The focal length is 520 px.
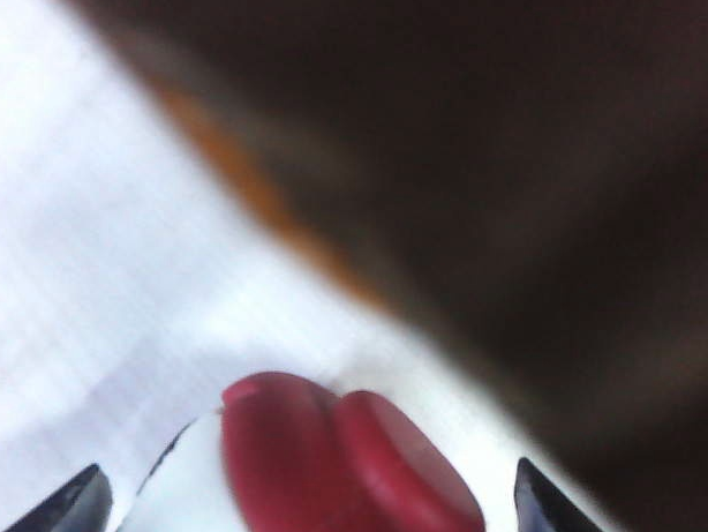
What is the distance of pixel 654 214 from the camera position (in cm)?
15.5

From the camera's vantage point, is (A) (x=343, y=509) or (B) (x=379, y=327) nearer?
(A) (x=343, y=509)

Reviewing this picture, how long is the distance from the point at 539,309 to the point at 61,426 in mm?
126

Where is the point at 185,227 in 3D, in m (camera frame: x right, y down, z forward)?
(-0.044, -0.010, 0.138)

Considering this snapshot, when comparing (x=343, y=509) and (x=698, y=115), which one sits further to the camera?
(x=698, y=115)

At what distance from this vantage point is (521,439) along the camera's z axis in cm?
14.1

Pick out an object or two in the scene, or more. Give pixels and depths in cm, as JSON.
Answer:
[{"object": "red cap", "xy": [336, 466], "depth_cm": 9.1}]

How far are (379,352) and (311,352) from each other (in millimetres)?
18

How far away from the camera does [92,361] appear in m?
0.13

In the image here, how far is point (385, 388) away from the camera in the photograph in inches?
5.45

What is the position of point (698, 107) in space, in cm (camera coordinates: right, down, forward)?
(10.7, -4.9, 16.2)

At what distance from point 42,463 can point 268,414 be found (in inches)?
2.66

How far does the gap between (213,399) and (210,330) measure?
0.057 ft

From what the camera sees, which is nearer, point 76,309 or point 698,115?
point 76,309

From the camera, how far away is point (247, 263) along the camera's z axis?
0.14 meters

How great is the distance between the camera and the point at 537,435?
141 mm

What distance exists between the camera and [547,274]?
0.487 feet

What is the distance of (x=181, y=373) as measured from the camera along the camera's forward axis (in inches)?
5.24
